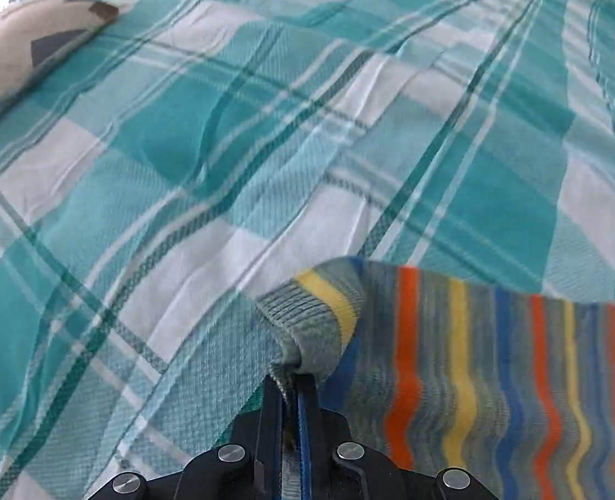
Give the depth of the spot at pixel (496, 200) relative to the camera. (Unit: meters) 0.171 m.
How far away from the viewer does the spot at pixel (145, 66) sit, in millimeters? 201 mm.
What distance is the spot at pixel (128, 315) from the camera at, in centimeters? 12.6 cm.
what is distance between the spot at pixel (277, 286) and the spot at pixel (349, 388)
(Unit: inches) 2.0 in.
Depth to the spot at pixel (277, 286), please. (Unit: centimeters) 13.8 cm.
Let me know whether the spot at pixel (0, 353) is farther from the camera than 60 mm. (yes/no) Yes.
